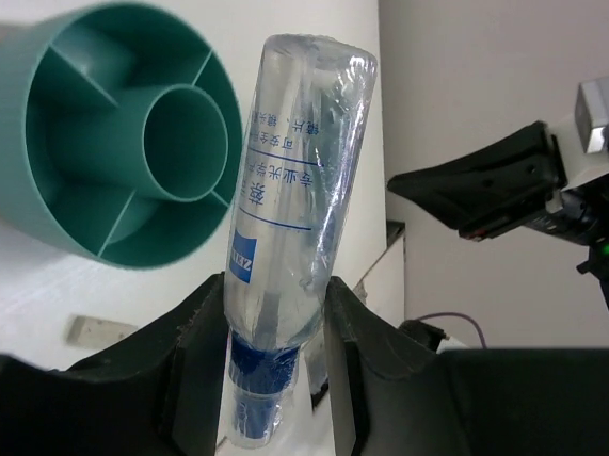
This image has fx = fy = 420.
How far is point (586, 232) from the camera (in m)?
0.366
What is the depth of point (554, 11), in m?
0.617
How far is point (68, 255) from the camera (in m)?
0.299
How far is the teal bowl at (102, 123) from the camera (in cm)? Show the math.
Physical size ≈ 13.6 cm
Edge pixels: (73, 12), (137, 267)
Apparent size = √((137 − 73)² + (267 − 12)²) = 263 px
Depth = focal length × physical size ÷ apparent size = 420 × 13.6 ÷ 263 = 21.7 cm
